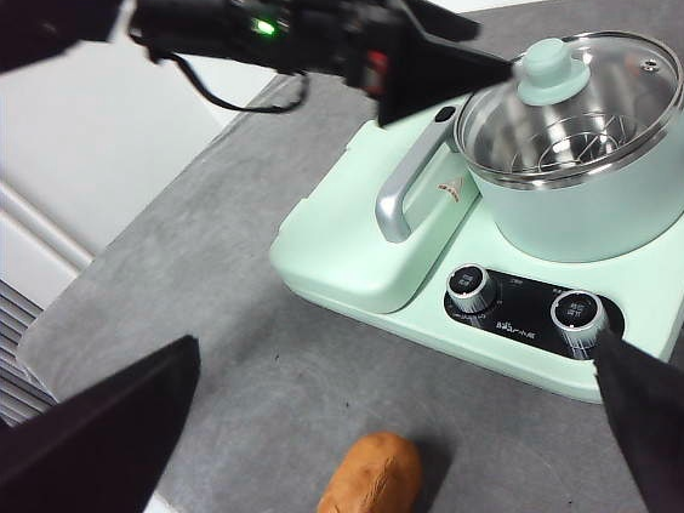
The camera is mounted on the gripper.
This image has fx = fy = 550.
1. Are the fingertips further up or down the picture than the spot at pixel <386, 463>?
up
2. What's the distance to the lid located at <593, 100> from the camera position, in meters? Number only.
0.409
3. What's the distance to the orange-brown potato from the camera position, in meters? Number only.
0.364
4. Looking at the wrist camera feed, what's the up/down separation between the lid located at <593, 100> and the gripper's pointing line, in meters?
0.008 up
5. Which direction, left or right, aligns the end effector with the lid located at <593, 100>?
right
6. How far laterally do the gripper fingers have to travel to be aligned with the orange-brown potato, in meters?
0.013 to the left
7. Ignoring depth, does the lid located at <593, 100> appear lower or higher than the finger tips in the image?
higher
